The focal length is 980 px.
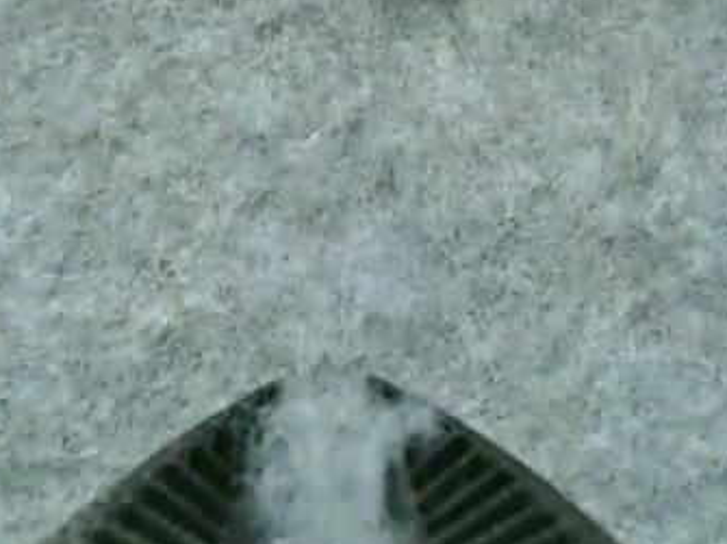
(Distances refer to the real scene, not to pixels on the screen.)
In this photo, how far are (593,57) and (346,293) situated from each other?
0.227 feet

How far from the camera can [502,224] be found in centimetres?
18.3

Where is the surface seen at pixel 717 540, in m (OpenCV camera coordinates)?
(0.059, 0.045, 0.166)

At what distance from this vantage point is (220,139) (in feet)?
0.62

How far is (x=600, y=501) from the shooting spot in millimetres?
168

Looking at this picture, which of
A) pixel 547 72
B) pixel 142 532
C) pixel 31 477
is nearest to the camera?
pixel 142 532

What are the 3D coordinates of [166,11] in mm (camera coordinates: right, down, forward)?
(-40, -52, 197)

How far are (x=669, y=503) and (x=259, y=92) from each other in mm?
107

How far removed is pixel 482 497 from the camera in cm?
11.1

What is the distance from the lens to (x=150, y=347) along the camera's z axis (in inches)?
6.89

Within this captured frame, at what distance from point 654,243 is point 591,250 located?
0.01 meters

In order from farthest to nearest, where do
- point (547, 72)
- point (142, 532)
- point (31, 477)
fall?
point (547, 72), point (31, 477), point (142, 532)

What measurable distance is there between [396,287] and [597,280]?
0.122ft

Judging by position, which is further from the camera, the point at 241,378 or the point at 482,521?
the point at 241,378

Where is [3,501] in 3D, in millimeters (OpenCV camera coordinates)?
(-61, 39, 166)

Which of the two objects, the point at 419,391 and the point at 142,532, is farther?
the point at 419,391

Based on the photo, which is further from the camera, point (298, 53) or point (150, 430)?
point (298, 53)

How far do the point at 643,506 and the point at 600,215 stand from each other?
2.09 inches

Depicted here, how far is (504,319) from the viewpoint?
0.582ft

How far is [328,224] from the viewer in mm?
183

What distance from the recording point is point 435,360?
175mm

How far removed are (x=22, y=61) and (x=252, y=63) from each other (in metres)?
0.04

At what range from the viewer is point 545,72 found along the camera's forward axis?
19.3 cm
